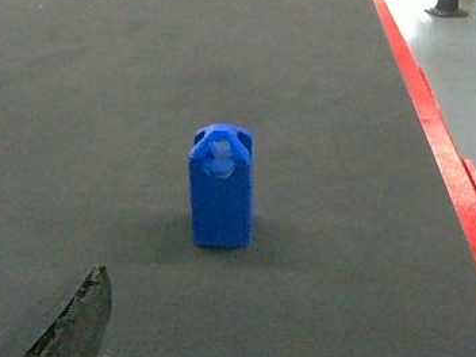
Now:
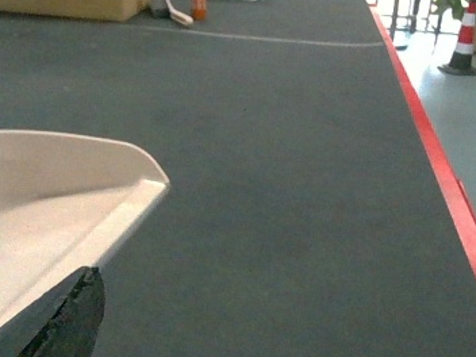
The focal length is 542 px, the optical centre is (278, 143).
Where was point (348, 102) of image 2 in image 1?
[318, 11]
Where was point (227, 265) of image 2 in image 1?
[192, 133]
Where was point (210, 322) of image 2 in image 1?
[172, 172]
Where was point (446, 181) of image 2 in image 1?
[409, 69]
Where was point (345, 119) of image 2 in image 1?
[315, 24]
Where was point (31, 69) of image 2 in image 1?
out of view
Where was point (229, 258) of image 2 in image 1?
[193, 128]
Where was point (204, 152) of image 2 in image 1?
[175, 52]
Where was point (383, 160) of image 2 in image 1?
[349, 55]
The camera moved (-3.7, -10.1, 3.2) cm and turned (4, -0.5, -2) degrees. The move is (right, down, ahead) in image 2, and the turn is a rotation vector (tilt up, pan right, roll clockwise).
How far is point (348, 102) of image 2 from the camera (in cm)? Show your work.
Match in image 1: (318, 11)
Lens distortion: small
Corrected for the turn = (318, 11) rotated by (-4, 0.5, 2) degrees = (326, 52)
Parallax in y = 52 - 102 = -50 px
Pixels from centre = 52 - 143 = -91 px
Depth = (focal length × move down - pixels from centre × move ahead) / parallax = (542 × (-10.1) - (-91) × 3.2) / (-50) = (-5474.2 - (-291.2)) / (-50) = -5183 / (-50) = 103.7 cm
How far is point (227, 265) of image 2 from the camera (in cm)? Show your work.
Match in image 1: (192, 133)
Lens distortion: small
Corrected for the turn = (192, 133) rotated by (-4, 0.5, 2) degrees = (197, 168)
Parallax in y = 168 - 265 = -97 px
Pixels from centre = 168 - 143 = 25 px
Depth = (focal length × move down - pixels from centre × move ahead) / parallax = (542 × (-10.1) - 25 × 3.2) / (-97) = (-5474.2 - 80) / (-97) = -5554.2 / (-97) = 57.3 cm
